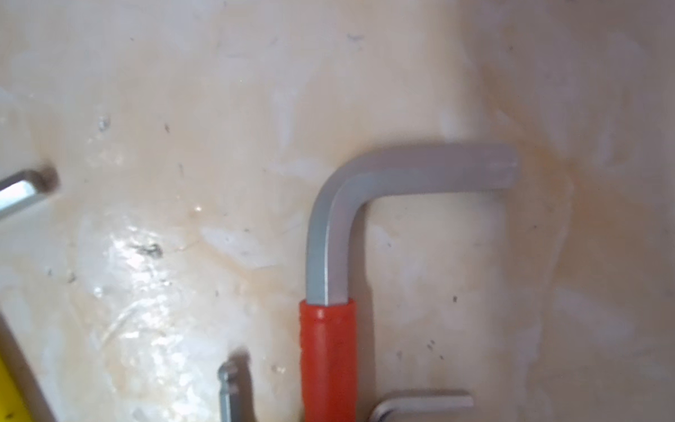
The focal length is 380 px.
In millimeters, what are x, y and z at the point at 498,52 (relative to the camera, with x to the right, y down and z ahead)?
(40, -36, 98)

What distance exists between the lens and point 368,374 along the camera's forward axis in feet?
0.318

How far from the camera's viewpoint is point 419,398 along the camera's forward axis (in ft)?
0.316

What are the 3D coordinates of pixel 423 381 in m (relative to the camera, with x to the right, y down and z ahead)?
(0.023, 0.042, 0.097)

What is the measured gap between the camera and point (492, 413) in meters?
0.098

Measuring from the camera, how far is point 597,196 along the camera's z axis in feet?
0.325

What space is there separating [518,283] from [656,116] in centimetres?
5.3

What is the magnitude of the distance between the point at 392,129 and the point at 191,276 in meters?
0.062

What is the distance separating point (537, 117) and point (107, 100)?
10.7 cm

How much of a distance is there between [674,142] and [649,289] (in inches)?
1.42

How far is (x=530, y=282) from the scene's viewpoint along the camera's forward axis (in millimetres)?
98

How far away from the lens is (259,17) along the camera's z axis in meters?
0.097

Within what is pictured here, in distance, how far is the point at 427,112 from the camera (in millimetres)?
98

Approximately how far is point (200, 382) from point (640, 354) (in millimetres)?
118

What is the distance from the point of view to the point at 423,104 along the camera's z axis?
0.321 ft

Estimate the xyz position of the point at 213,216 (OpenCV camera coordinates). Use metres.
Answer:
(-0.031, 0.002, 0.096)

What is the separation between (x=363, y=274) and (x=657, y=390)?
0.282ft

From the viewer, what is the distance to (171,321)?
0.313 feet
